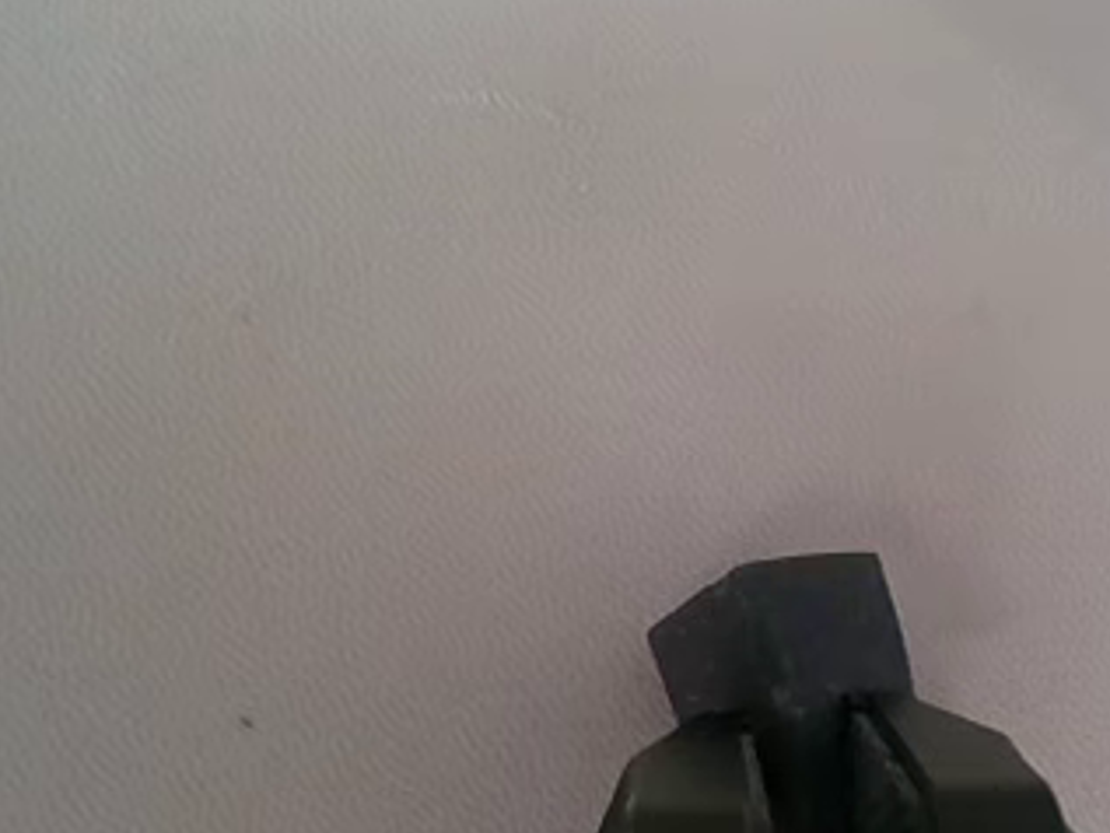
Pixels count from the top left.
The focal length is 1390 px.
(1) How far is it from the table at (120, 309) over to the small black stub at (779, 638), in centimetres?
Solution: About 5.9 centimetres, straight-line.
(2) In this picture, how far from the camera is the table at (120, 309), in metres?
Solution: Somewhere near 0.108 metres.
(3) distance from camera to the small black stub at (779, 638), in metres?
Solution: 0.094 metres from the camera.
